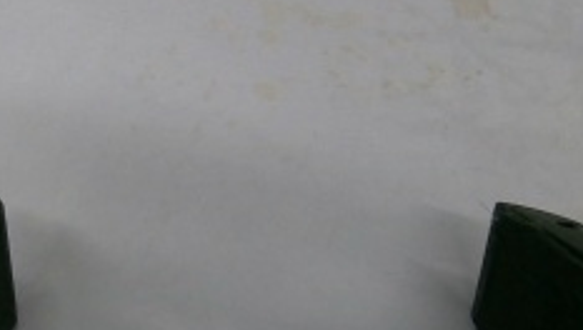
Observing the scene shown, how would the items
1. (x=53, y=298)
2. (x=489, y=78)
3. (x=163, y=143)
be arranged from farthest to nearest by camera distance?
(x=489, y=78) → (x=163, y=143) → (x=53, y=298)

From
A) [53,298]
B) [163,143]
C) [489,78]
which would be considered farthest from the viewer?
[489,78]

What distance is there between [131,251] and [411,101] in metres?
0.072

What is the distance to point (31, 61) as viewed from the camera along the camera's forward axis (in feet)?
0.403

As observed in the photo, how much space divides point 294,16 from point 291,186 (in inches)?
1.89

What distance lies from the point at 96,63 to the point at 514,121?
0.317 ft

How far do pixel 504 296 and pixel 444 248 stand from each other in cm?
2.6

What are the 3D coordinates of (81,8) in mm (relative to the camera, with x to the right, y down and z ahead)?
(-52, -39, 133)

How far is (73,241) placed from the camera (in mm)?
103

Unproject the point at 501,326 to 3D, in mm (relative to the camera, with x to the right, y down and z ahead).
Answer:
(32, 25, 89)

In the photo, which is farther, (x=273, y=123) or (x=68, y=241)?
(x=273, y=123)

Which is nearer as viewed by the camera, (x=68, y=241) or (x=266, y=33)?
(x=68, y=241)

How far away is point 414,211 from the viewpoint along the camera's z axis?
0.118 m

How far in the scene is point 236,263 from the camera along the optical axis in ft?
0.347

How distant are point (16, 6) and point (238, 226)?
8.1cm

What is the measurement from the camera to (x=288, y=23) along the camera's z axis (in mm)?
139

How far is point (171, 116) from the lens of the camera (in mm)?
120

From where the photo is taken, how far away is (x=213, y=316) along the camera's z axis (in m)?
0.100

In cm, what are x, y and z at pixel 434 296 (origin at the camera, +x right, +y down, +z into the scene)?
(2.7, 2.5, 10.9)

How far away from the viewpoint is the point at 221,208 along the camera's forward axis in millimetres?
111

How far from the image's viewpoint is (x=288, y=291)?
105 mm

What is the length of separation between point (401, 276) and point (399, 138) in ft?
0.105

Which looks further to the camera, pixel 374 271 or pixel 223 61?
pixel 223 61
